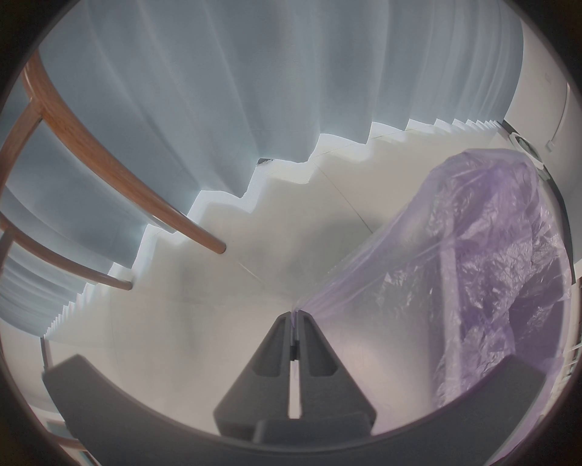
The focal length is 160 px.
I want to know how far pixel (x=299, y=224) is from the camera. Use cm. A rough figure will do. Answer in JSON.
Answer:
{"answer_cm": 34}
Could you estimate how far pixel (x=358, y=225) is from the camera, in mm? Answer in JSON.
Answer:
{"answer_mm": 319}
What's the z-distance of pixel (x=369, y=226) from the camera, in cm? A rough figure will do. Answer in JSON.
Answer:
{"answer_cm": 31}
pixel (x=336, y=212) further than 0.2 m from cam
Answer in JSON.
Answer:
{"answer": true}
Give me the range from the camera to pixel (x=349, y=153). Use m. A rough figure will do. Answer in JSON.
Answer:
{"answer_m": 0.43}
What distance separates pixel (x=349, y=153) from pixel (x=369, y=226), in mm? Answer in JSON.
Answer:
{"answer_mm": 260}
